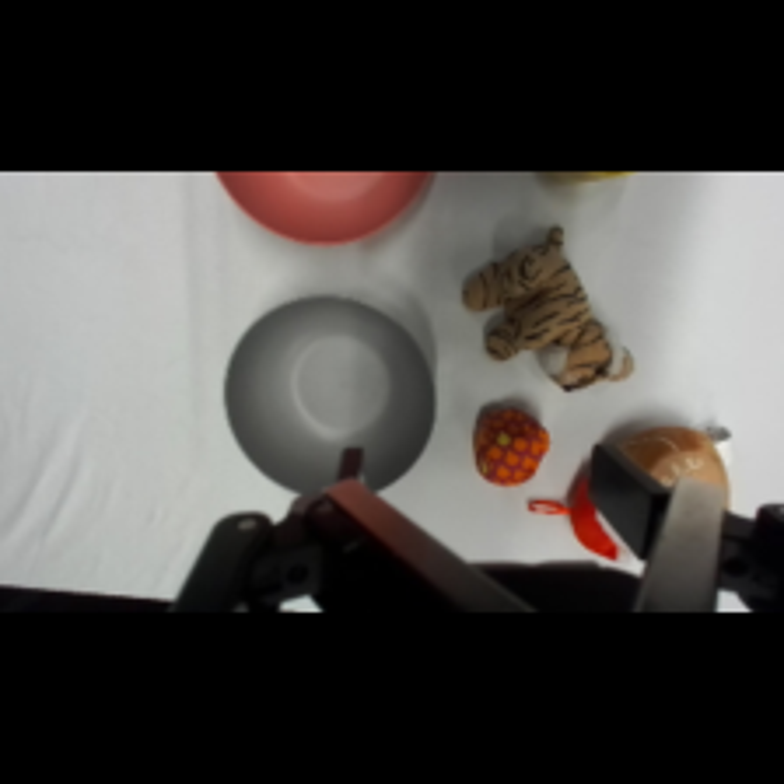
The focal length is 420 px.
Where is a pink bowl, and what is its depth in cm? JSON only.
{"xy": [323, 197], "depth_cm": 36.4}
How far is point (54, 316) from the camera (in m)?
0.406
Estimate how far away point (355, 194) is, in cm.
36.2
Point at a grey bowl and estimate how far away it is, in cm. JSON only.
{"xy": [330, 390], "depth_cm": 40.9}
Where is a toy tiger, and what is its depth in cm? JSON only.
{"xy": [544, 313], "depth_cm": 31.4}
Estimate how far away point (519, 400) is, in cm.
40.2
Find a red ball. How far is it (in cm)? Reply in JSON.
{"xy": [509, 446], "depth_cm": 35.9}
